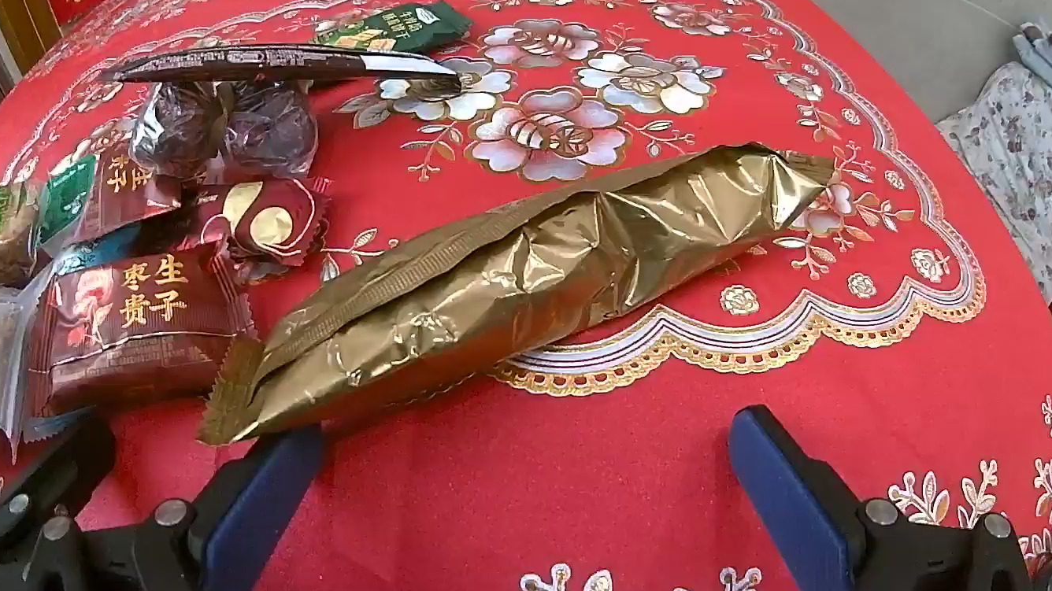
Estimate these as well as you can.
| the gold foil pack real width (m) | 0.035 |
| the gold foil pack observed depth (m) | 0.106 |
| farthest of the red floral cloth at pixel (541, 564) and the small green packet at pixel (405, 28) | small green packet |
